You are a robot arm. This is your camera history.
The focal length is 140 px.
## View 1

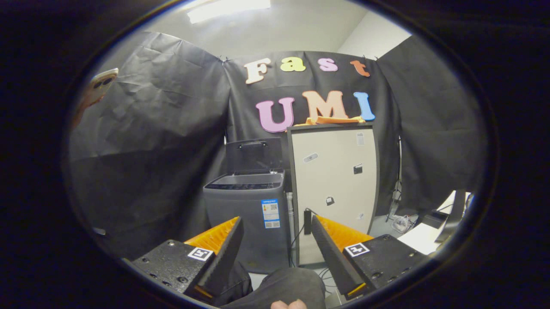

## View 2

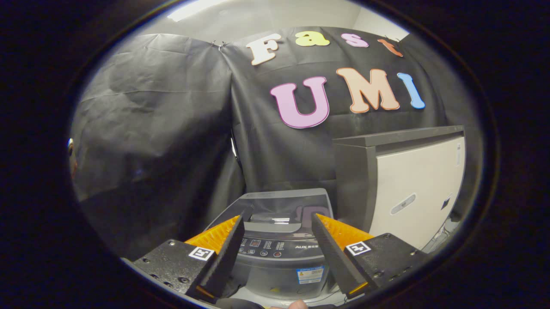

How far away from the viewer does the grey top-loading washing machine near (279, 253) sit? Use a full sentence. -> Seen from the camera, the grey top-loading washing machine near (279, 253) lies at a depth of 23.4 cm.
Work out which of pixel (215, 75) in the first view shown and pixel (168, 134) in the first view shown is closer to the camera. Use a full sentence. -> Pixel (215, 75) in the first view shown and pixel (168, 134) in the first view shown differ in depth, and the closer of them is pixel (168, 134) in the first view shown.
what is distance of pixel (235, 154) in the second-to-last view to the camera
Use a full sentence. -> In camera coordinates, pixel (235, 154) in the second-to-last view has a depth of 82.6 cm.
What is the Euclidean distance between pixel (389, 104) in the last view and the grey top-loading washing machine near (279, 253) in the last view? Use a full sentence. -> The segment joining pixel (389, 104) in the last view and the grey top-loading washing machine near (279, 253) in the last view has a length of 80.8 cm.
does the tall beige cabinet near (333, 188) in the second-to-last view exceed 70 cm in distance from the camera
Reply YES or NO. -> NO.
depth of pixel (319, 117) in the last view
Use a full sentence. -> Along the camera's viewing axis, pixel (319, 117) in the last view is 58.7 cm out.
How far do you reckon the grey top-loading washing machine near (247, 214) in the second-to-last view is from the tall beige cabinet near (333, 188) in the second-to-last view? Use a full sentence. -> The distance separating the grey top-loading washing machine near (247, 214) in the second-to-last view and the tall beige cabinet near (333, 188) in the second-to-last view is roughly 35.8 cm.
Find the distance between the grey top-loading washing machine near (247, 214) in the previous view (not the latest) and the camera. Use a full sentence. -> The grey top-loading washing machine near (247, 214) in the previous view (not the latest) lies at roughly 51.6 cm from the camera.
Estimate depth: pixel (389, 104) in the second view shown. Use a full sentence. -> Looking through the camera, pixel (389, 104) in the second view shown is about 47.8 cm away.
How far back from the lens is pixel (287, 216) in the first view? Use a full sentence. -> Pixel (287, 216) in the first view has a depth from the camera of 59.8 cm.
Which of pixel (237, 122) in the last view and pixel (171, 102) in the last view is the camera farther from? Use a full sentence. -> Of pixel (237, 122) in the last view and pixel (171, 102) in the last view, the more distant from the viewpoint is pixel (237, 122) in the last view.
